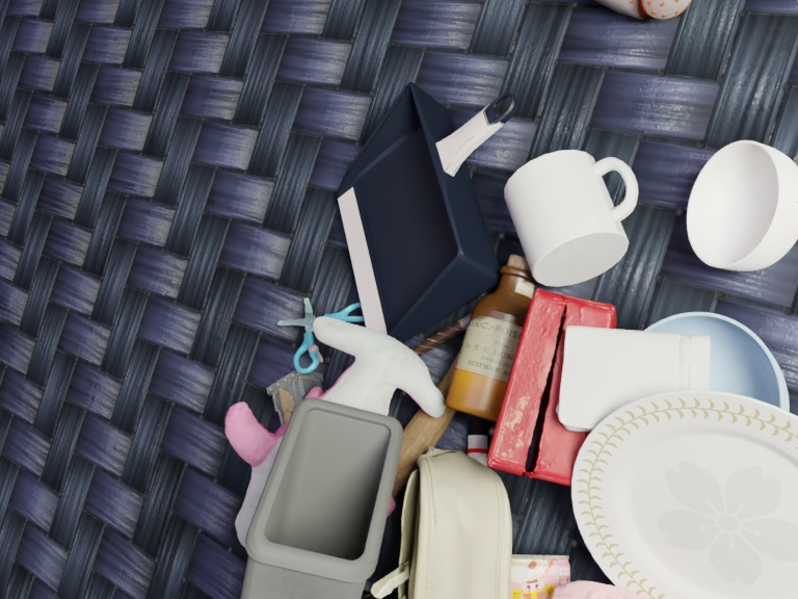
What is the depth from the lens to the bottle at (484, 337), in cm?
90.1
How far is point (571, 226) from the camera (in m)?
0.824
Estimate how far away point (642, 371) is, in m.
0.722
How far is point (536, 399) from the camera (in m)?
0.774
